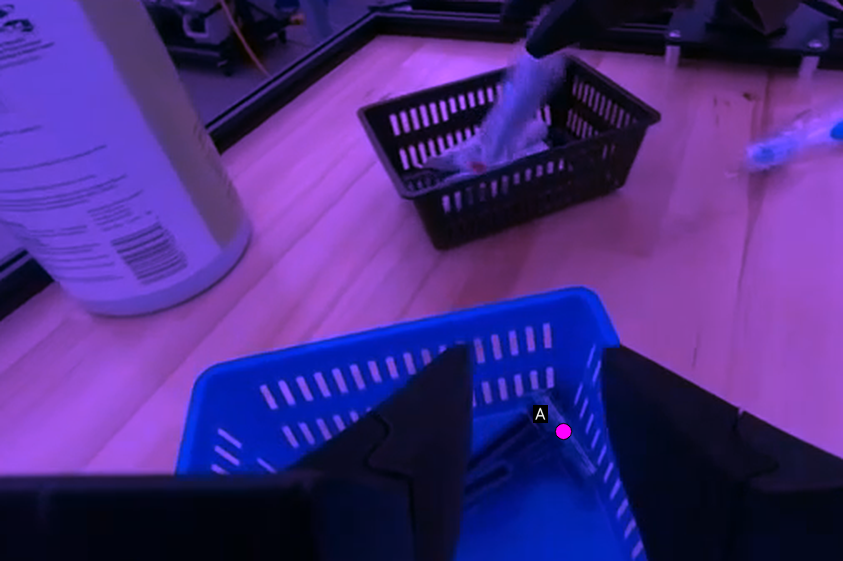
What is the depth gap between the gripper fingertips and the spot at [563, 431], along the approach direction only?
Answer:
0.085 meters.
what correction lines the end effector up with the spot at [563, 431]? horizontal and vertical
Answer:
0.019 meters to the right, 0.075 meters down.
